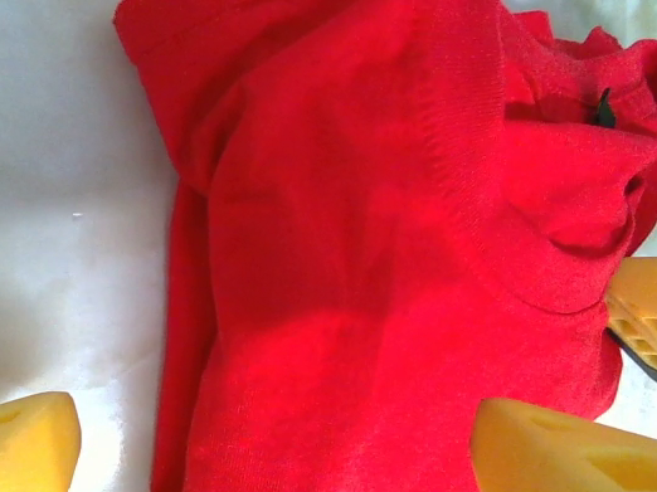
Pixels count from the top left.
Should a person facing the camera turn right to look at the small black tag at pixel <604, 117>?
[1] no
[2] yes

[1] no

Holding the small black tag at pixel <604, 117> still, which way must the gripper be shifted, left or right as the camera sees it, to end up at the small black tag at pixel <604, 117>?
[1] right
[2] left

[1] right

